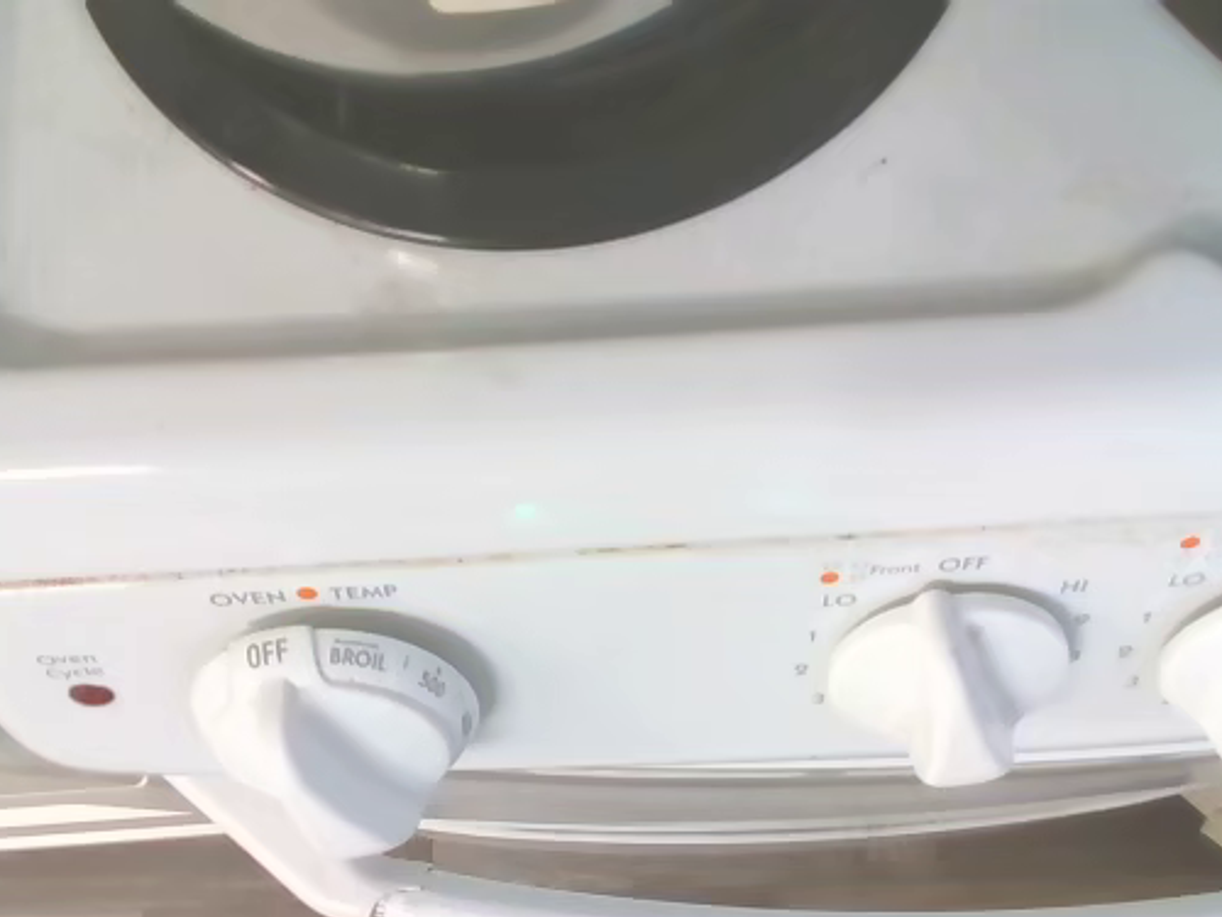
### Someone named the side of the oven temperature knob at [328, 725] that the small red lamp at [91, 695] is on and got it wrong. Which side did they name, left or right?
Right

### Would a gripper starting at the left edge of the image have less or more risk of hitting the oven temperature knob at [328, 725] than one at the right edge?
More

